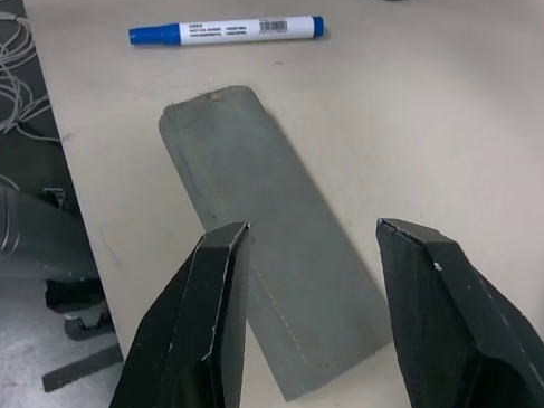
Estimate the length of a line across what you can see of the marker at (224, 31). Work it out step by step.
Physical size: about 12.2 cm
Edge pixels: (129, 36), (323, 26)
Size in the image = sqrt((323 - 129)^2 + (36 - 26)^2) = 194 px
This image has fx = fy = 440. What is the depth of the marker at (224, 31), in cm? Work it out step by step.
Depth = focal length * physical size / size in the image = 440 * 12.2 / 194 = 27.7 cm
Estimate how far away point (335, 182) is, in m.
0.245
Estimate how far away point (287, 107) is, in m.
0.266
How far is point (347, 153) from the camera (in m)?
0.255
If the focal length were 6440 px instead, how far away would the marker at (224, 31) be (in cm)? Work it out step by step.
Depth = focal length * physical size / size in the image = 6440 * 12.2 / 194 = 405.0 cm
